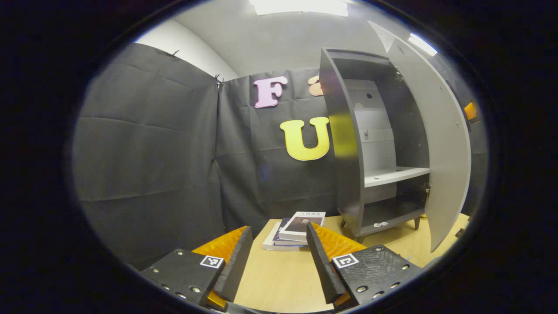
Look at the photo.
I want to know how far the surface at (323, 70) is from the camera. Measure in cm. About 54.9 cm.
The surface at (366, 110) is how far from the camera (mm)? Maybe 651 mm.
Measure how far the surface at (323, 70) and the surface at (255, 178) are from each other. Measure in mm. Around 899 mm, point to point.
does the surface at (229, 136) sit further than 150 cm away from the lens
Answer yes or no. no
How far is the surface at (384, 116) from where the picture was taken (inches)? Somewhere near 24.4 in.
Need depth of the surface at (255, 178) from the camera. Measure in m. Roughly 0.994 m from the viewpoint.
